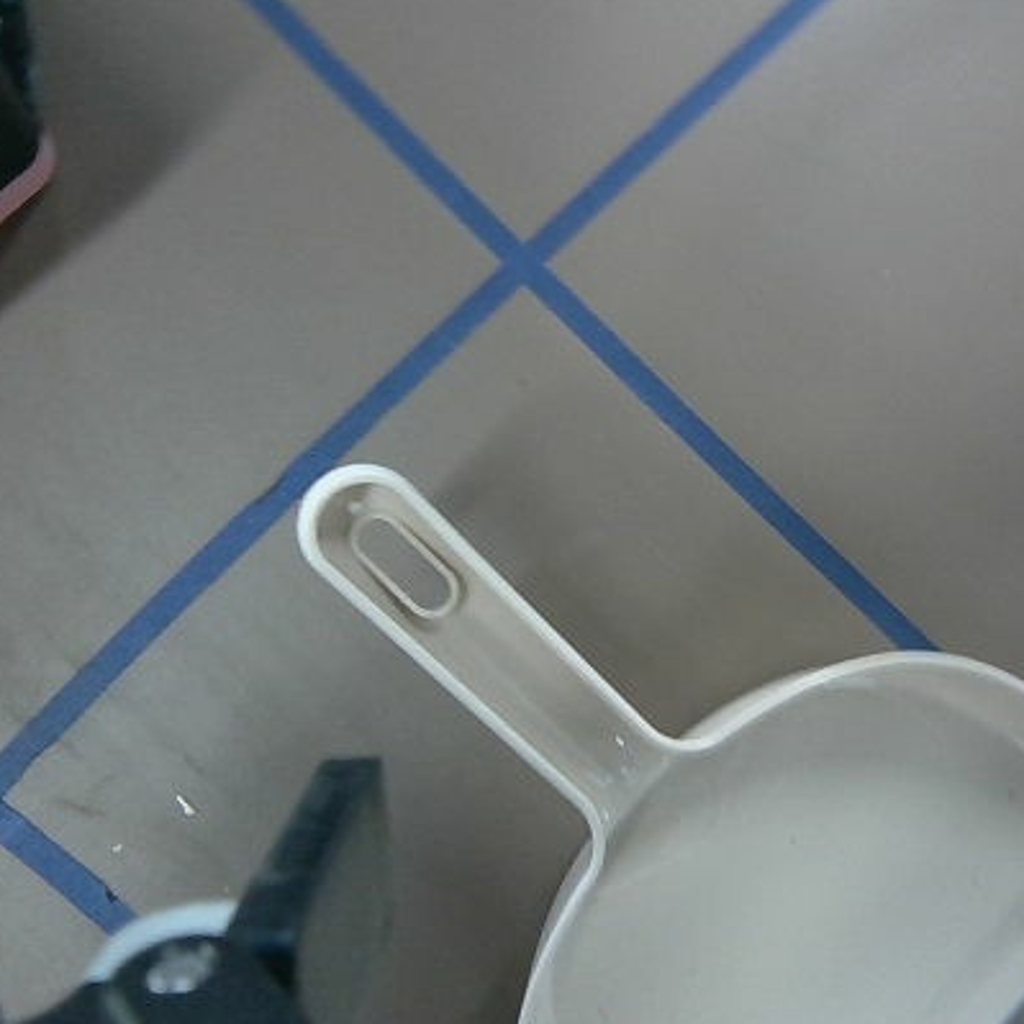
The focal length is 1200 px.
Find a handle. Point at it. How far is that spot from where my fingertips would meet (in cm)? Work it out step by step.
Where the fingertips would meet: pixel (745, 762), depth: about 15.9 cm
Handle: pixel (368, 527), depth: about 39.1 cm
Ahead = object depth - fingertip depth = 39.1 - 15.9 = 23.2 cm
Right of the fingertips: about -10.6 cm
Down from the fingertips: about -2.0 cm
Distance = sqrt(ahead^2 + right^2 + down^2) = sqrt(23.2^2 + (-10.6)^2 + (-2.0)^2) = 25.6 cm
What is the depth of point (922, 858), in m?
0.409
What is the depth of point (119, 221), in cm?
38.5
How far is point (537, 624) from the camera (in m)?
0.397
